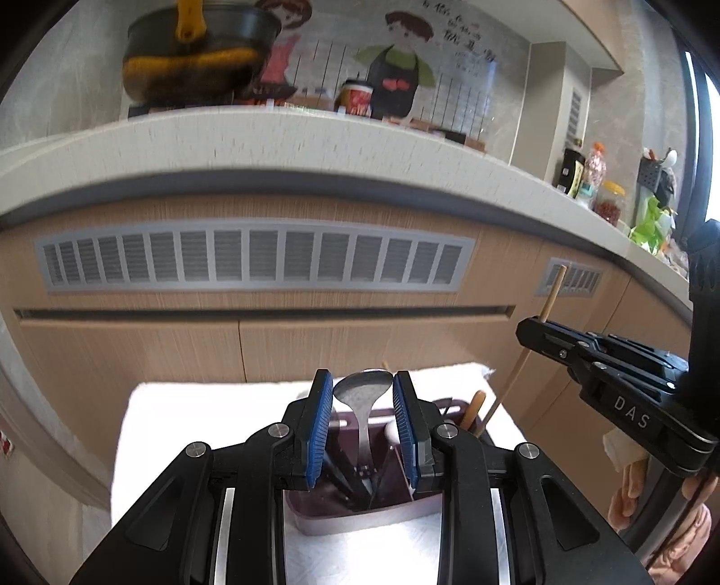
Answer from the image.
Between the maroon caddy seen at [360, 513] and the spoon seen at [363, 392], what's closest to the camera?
The spoon is closest.

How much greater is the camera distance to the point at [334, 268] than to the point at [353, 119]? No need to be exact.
By about 10 centimetres.

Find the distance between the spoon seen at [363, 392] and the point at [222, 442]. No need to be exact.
Just about 25 centimetres.

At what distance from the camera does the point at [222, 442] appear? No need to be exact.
Around 27 centimetres.

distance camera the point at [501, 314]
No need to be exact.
I'd say 46 centimetres.

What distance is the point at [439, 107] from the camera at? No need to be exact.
That's 71 centimetres.

